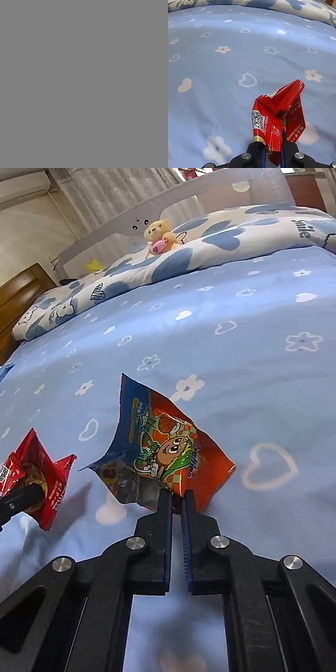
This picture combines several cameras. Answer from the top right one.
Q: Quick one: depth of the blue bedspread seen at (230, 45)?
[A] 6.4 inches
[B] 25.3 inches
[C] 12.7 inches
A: C
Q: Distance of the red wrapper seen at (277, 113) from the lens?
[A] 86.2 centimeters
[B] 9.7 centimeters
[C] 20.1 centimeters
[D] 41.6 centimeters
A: B
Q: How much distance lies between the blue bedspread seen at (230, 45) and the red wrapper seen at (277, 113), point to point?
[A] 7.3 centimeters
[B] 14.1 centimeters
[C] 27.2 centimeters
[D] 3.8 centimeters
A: C
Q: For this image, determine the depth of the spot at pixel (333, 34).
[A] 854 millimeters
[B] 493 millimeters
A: B
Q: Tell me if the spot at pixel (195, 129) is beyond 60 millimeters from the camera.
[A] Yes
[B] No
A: A
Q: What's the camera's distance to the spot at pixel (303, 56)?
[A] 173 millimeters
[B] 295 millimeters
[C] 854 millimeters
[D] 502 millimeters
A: B
